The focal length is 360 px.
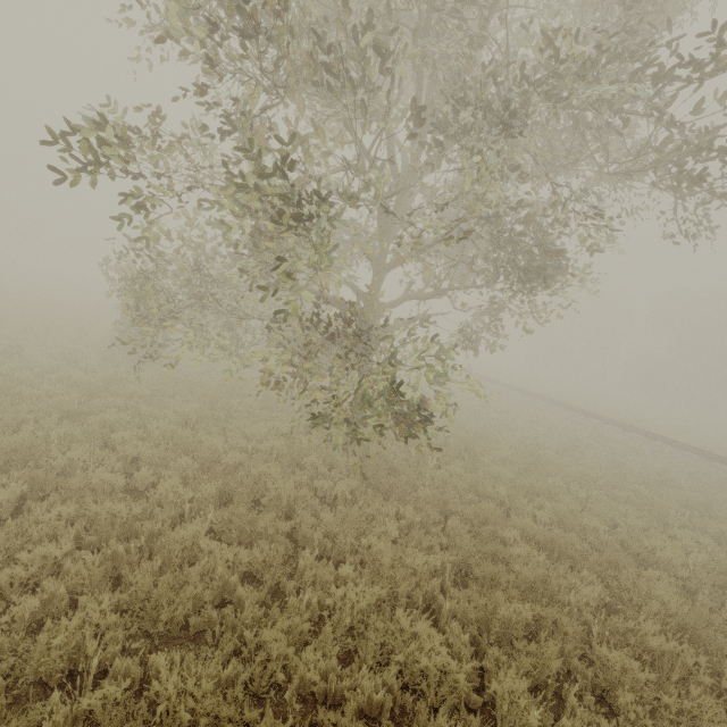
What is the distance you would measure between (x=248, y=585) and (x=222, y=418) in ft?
20.3

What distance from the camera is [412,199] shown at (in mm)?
10703

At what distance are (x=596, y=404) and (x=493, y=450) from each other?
88.7ft

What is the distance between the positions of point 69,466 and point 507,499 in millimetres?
8980

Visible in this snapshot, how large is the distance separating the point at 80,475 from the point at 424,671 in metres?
5.98

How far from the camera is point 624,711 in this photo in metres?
4.20

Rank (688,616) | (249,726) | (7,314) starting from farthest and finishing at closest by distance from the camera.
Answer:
1. (7,314)
2. (688,616)
3. (249,726)

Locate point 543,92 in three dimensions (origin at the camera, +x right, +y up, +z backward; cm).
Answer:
(262, 394, -528)

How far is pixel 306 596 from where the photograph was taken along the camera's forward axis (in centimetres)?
464

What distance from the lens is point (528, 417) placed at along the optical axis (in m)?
19.4

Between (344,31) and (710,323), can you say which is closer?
(344,31)

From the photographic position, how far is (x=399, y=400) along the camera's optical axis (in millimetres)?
6711

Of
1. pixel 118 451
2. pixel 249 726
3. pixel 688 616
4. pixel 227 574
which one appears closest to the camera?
pixel 249 726

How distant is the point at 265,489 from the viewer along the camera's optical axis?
7.33 metres

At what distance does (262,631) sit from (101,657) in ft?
4.78

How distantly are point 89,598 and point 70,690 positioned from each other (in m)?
1.15

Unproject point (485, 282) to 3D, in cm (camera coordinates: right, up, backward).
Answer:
(290, 193, -863)

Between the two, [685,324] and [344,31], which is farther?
[685,324]

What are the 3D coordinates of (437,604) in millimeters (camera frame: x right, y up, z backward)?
(1077, -3494, -5262)

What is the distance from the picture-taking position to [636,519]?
922 cm

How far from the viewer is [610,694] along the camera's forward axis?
14.3 ft

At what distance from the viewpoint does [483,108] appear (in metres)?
5.54

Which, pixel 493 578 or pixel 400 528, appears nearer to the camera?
pixel 493 578
